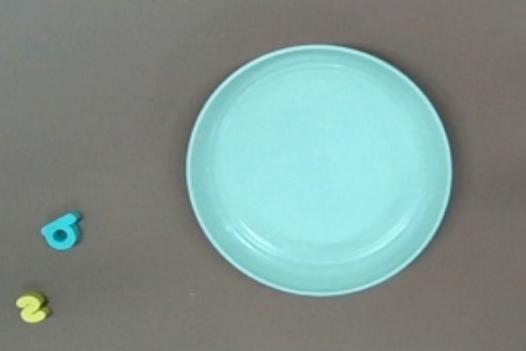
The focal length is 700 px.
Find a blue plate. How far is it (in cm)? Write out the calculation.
Location: (317, 156)
Opposite edges: (187, 170), (450, 170)
Size in pixels = 450 - 187 = 263 px
Actual size ≈ 19.8 cm
Distance = focal length × actual size / size in pixels = 700 × 19.8 / 263 = 52.7 cm
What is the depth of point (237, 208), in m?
0.552
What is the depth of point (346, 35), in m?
0.520
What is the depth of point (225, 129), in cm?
53.2
